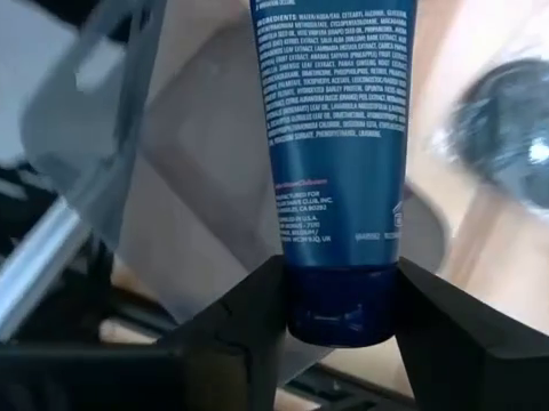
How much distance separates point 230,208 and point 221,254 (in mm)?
35

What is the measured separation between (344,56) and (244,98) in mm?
178

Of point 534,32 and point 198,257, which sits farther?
point 198,257

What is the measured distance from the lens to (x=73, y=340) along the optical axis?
276 millimetres

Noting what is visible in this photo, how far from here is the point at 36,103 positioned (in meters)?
0.192

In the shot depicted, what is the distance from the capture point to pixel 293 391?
264mm

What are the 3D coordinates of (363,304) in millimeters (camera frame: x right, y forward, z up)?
(21, 84, -23)

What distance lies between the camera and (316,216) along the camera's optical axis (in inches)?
3.27

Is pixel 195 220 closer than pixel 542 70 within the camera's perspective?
No

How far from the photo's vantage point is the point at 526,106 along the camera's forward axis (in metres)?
0.202

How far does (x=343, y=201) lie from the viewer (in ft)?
0.266

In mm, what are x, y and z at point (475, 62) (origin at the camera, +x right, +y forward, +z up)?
(120, 211, 86)

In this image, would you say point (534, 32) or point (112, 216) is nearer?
point (534, 32)

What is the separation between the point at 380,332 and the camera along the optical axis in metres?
0.086

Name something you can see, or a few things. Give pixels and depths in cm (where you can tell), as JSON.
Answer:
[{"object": "navy tube", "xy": [335, 160], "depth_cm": 8.0}, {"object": "bin", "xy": [109, 136]}]

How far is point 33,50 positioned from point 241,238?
214 millimetres

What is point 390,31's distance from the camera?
0.250ft

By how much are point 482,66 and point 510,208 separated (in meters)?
0.089
